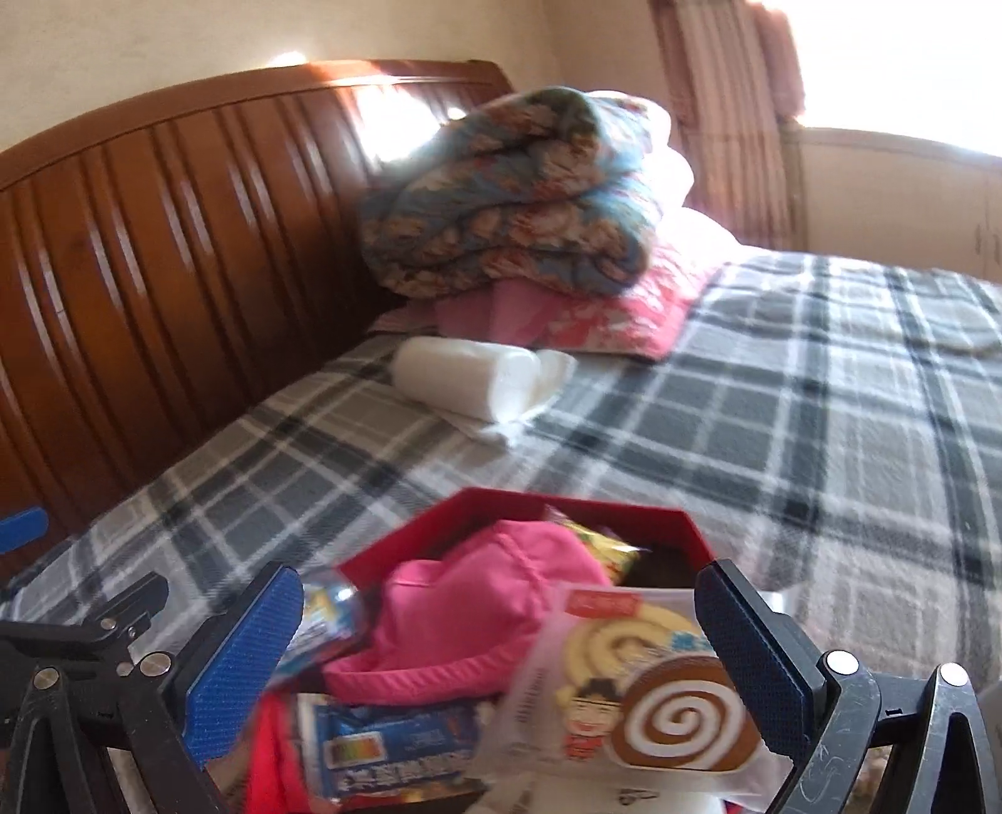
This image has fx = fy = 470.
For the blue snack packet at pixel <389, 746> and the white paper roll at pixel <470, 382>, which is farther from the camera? white paper roll
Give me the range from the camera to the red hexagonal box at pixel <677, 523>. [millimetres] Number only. 265
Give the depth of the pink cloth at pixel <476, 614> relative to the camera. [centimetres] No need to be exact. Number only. 21
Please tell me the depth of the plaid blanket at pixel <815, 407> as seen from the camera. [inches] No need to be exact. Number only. 14
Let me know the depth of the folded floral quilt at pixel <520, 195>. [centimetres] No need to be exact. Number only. 49
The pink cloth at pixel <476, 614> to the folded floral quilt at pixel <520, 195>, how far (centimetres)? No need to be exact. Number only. 45
